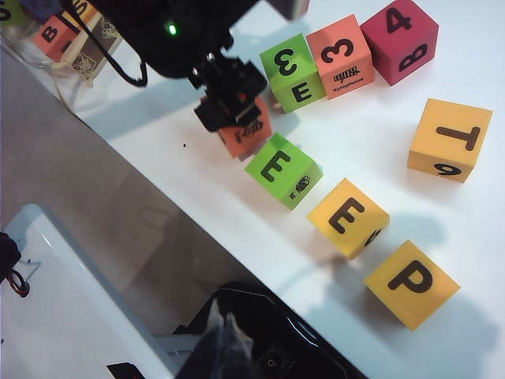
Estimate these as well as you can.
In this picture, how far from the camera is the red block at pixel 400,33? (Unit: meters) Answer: 0.333 meters.
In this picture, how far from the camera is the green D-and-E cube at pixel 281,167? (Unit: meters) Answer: 0.342 meters.
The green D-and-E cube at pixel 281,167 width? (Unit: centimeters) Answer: 6.5 centimeters.
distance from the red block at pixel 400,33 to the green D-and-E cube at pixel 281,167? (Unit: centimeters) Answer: 16.5 centimeters.
